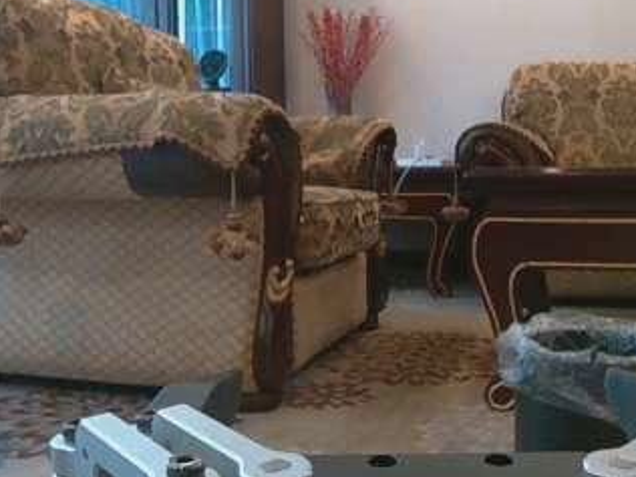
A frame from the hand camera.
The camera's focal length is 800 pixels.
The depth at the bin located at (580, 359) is 1.03m.
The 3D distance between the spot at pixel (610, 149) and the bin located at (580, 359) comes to 2.35m.
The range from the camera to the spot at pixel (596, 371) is 1.02m.
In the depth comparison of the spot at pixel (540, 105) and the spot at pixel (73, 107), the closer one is the spot at pixel (73, 107).
